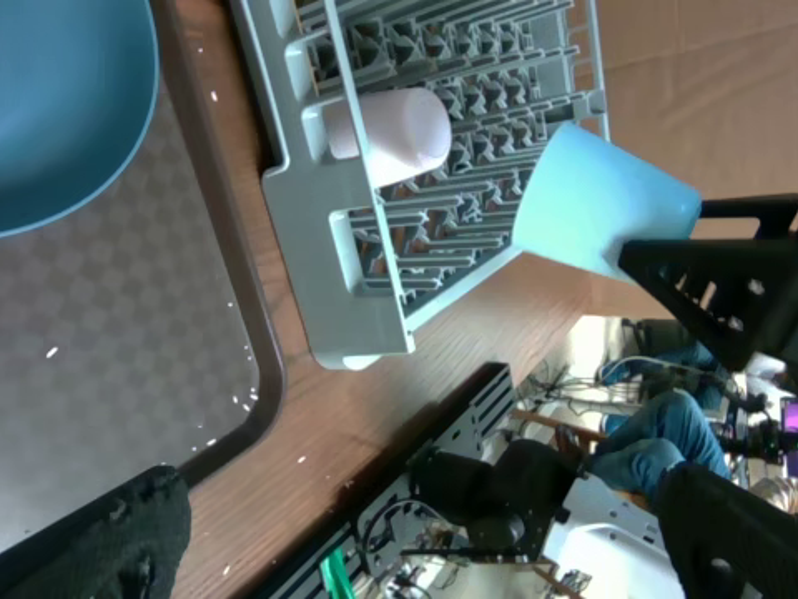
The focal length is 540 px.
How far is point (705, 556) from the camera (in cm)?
7.7
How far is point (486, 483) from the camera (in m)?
0.461
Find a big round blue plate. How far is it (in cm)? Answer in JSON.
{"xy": [22, 75], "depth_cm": 27.7}
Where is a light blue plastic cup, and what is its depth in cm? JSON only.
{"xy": [602, 200], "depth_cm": 27.8}
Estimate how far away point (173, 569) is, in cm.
9.3
